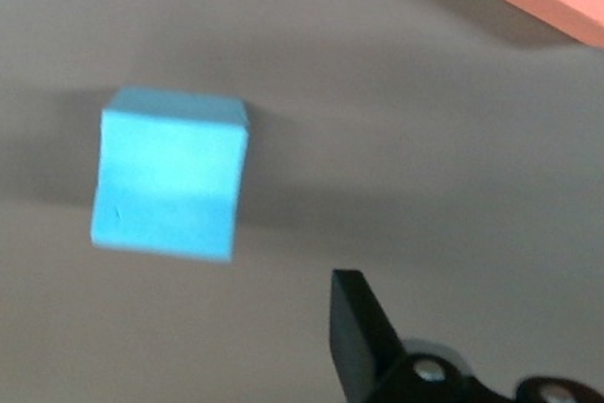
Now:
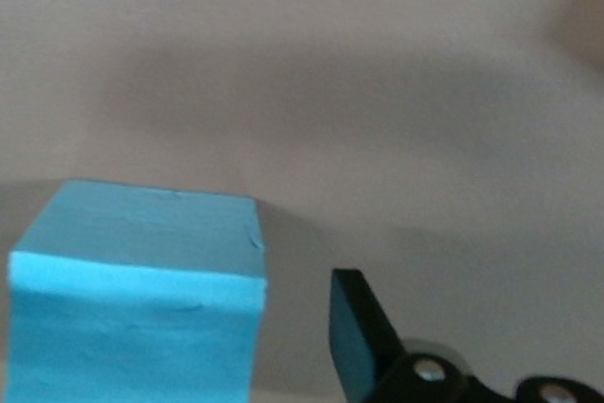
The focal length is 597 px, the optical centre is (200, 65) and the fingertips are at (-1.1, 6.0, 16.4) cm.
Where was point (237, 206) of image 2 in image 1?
[232, 102]
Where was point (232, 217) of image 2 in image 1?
[229, 106]
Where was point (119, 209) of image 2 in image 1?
[159, 100]
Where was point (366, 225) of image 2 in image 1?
[316, 118]
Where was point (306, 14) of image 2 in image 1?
out of view
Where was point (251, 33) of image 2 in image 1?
out of view
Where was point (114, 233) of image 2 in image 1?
[159, 108]
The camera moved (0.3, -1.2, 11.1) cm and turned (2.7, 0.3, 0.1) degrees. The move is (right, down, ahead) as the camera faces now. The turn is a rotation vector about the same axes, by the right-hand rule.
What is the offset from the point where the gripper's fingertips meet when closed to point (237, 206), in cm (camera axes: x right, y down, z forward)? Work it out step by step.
Same point in image 1: (232, 102)
Lens distortion: small
With the camera's turn undone = (232, 102) rotated by (-2.7, -0.3, -0.1) degrees = (229, 130)
Disparity in y = 130 − 206 = -76 px
Pixels from centre = 130 − 65 = 65 px
Depth = (focal length × move down − pixels from centre × move ahead) / disparity = (597 × (-1.2) − 65 × 11.1) / (-76) = (-716.4 − 721.5) / (-76) = -1437.9 / (-76) = 18.9 cm
Right of the camera = (x − centre x) × depth / focal length = (237 − 200) × 18.9 / 597 = 1.2 cm
Down from the camera = (y − centre y) × depth / focal length = (206 − 65) × 18.9 / 597 = 4.5 cm
From the fingertips = (right, down, depth) − fingertips = (1.2, 4.5, 18.9) − (-1.1, 6.0, 16.4) = (2.3, -1.5, 2.5) cm
Between the fingers? no
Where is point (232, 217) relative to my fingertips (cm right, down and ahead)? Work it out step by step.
Same point in image 1: (229, 106)
Lens distortion: small
With the camera's turn undone = (229, 106) rotated by (-2.7, -0.3, -0.1) degrees = (226, 134)
Disparity in y = 134 − 217 = -83 px
Pixels from centre = 134 − 65 = 69 px
Depth = (focal length × move down − pixels from centre × move ahead) / disparity = (597 × (-1.2) − 69 × 11.1) / (-83) = (-716.4 − 765.9) / (-83) = -1482.3 / (-83) = 17.9 cm
Right of the camera = (x − centre x) × depth / focal length = (232 − 200) × 17.9 / 597 = 1.0 cm
Down from the camera = (y − centre y) × depth / focal length = (217 − 65) × 17.9 / 597 = 4.6 cm
From the fingertips = (right, down, depth) − fingertips = (1.0, 4.6, 17.9) − (-1.1, 6.0, 16.4) = (2.1, -1.4, 1.5) cm
Between the fingers? no
